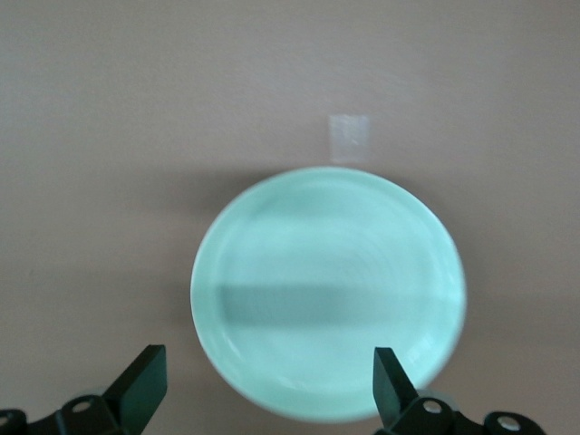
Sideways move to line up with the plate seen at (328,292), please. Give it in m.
0.036 metres to the right
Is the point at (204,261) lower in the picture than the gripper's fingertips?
no
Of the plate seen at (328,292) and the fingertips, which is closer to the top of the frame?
the plate seen at (328,292)
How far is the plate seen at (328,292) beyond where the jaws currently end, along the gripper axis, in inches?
3.7 inches
